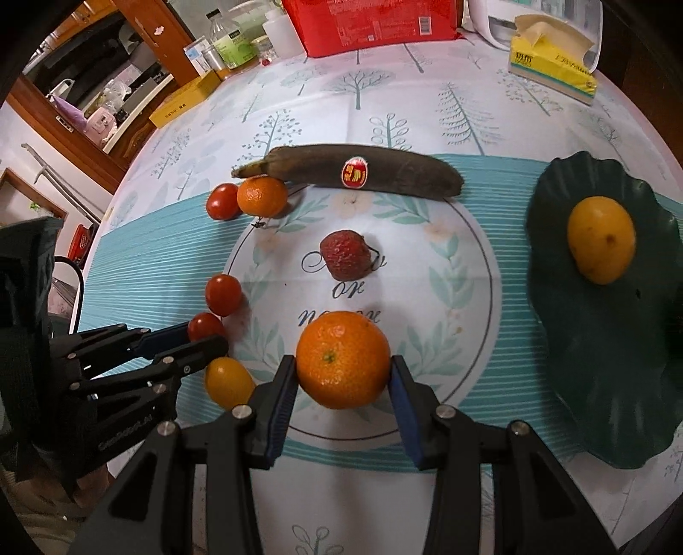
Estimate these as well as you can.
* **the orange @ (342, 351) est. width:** 1.6 inches
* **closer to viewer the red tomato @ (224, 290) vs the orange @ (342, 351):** The orange
